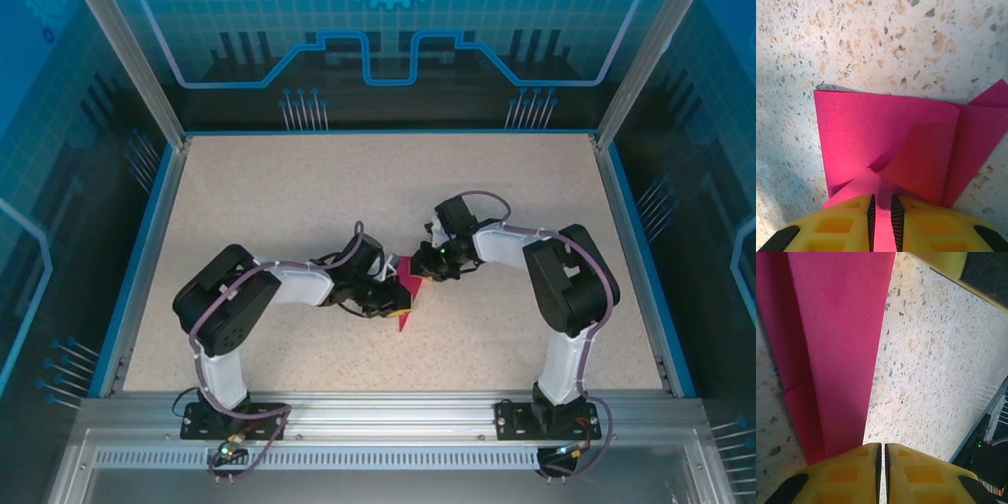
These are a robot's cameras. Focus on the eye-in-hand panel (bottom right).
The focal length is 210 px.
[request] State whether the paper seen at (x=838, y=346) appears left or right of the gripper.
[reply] left
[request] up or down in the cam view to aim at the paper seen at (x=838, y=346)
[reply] up
